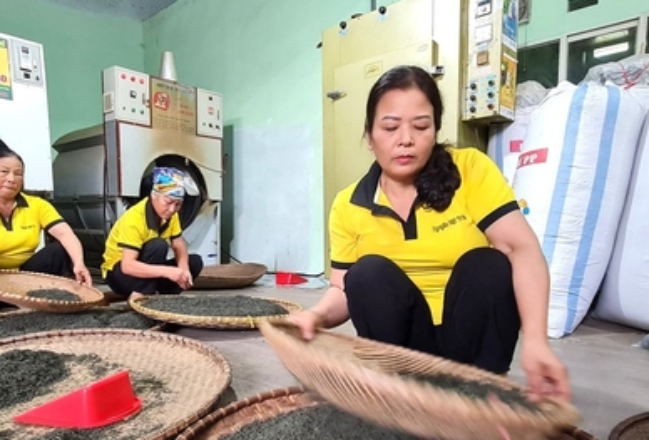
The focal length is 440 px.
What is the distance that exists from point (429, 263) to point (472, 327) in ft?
0.53

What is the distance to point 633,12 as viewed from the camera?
341 centimetres

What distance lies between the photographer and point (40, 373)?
916 mm

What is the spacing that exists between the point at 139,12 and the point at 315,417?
4.54 metres

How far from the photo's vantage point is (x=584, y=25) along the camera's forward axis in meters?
3.56

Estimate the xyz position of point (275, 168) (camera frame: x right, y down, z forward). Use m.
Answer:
(-0.40, -0.39, 3.35)

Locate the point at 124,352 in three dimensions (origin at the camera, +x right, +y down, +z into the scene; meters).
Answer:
(-0.55, 0.36, 1.12)

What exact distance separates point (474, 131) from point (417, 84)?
1.83 m

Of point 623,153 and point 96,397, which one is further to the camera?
point 623,153

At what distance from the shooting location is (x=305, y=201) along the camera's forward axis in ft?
10.4

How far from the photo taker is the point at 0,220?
1.79m

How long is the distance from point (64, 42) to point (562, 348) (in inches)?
169

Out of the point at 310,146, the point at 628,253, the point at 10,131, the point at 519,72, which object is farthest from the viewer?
the point at 519,72

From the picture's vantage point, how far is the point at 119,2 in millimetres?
3916

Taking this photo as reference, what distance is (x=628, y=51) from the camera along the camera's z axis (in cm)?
343

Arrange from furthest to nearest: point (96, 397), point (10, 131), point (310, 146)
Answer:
point (310, 146)
point (10, 131)
point (96, 397)

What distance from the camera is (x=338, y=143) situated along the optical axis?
9.01 feet

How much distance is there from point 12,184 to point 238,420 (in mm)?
1650

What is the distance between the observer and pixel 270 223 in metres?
3.39

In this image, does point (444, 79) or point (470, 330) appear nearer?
point (470, 330)

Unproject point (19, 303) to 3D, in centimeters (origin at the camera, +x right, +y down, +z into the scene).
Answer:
(-102, 28, 133)

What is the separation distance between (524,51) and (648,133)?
2.34 metres

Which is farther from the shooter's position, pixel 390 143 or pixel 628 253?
pixel 628 253
